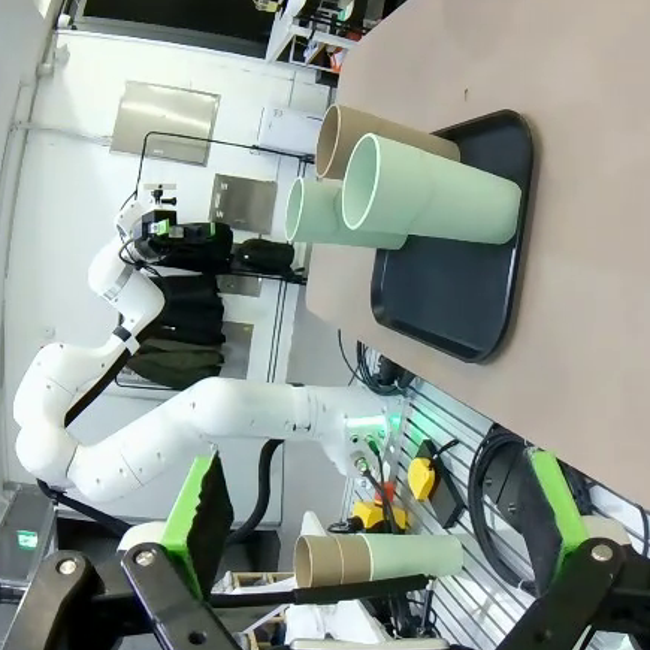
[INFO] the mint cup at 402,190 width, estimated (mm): 71
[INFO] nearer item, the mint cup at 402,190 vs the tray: mint cup
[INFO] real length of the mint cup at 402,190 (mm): 168
